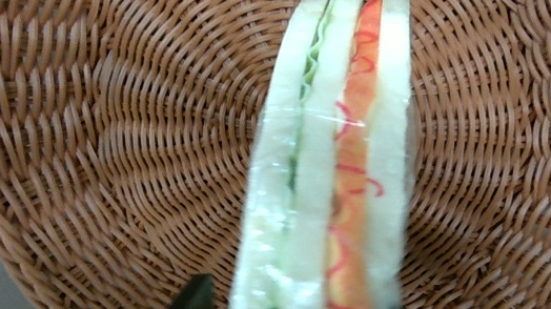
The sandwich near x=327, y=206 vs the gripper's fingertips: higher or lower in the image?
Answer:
higher
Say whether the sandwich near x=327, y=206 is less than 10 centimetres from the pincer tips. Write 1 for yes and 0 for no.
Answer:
1
